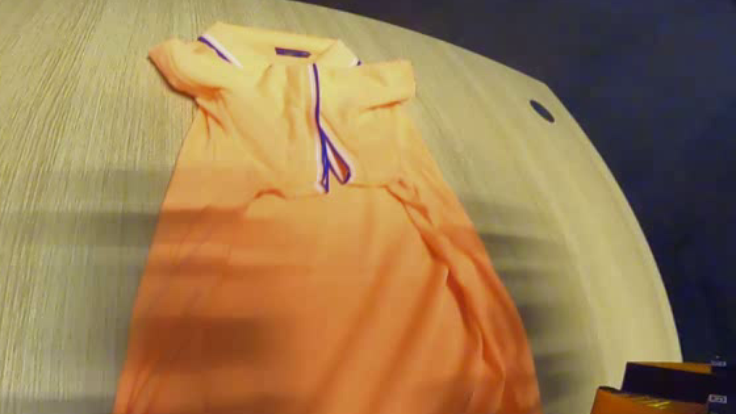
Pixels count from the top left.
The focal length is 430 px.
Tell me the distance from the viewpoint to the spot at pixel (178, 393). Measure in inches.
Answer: I'd estimate 7.4 in.
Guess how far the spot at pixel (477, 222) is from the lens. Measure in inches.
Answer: 15.7 in or so.
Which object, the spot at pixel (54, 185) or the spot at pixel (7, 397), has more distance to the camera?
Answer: Looks like the spot at pixel (54, 185).
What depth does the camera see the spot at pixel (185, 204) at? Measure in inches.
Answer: 10.5 in or so.
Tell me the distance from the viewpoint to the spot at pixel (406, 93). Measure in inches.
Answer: Depth: 18.1 in.
